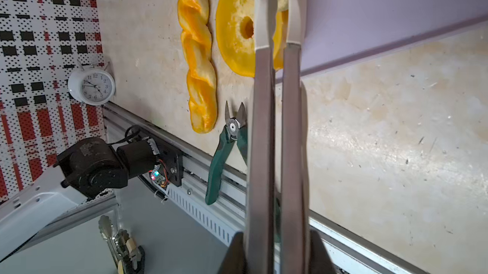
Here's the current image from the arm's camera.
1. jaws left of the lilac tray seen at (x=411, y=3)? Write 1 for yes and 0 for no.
1
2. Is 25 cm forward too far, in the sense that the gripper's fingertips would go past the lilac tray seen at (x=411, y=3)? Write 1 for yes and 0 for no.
1
